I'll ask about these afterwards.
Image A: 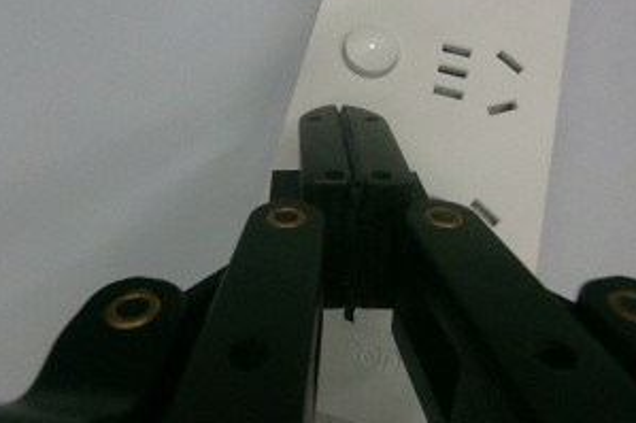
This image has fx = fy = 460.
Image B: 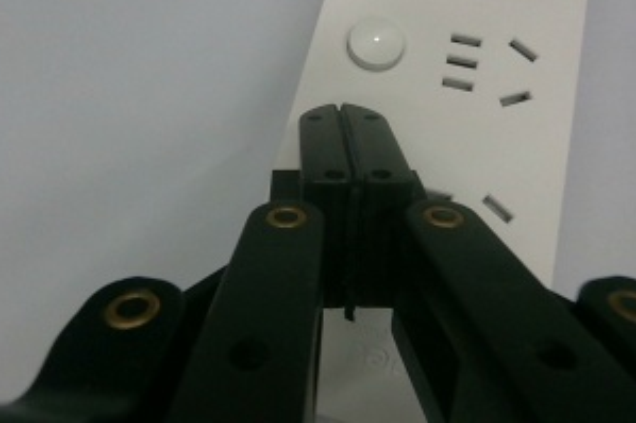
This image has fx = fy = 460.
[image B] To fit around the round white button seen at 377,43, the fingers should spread 0.6 inches.
